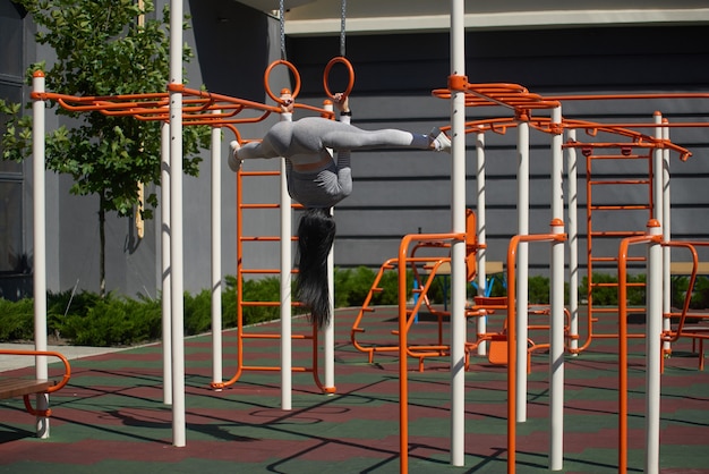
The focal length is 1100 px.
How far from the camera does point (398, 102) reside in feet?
65.2

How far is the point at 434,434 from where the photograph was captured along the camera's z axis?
7516 millimetres

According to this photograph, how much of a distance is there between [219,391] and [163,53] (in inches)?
211

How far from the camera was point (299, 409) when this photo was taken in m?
8.59

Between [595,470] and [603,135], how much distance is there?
13.8m

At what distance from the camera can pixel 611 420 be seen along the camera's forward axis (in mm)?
8016

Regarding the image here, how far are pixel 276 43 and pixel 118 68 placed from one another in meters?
6.21

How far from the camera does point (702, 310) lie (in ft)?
57.5

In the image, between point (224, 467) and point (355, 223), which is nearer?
point (224, 467)

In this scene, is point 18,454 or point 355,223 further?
point 355,223

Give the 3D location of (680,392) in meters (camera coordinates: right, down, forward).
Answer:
(2.75, 1.31, 9.28)

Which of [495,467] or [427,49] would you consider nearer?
[495,467]

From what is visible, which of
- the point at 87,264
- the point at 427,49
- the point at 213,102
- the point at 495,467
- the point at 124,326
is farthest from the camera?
the point at 427,49

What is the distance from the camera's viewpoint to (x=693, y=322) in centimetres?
1612

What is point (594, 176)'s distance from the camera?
1961cm

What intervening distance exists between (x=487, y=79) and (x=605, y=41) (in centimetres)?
214

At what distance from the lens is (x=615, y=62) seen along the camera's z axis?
19219 mm

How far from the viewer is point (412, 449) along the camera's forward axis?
6992mm

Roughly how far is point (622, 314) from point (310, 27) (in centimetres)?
1487

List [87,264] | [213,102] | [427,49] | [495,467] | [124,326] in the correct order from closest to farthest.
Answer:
[495,467], [213,102], [124,326], [87,264], [427,49]

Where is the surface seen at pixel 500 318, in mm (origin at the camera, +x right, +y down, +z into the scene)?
(2261, 1258, 17094)

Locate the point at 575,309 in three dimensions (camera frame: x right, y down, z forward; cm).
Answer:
(236, 77, 1174)

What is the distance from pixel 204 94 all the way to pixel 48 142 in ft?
20.9
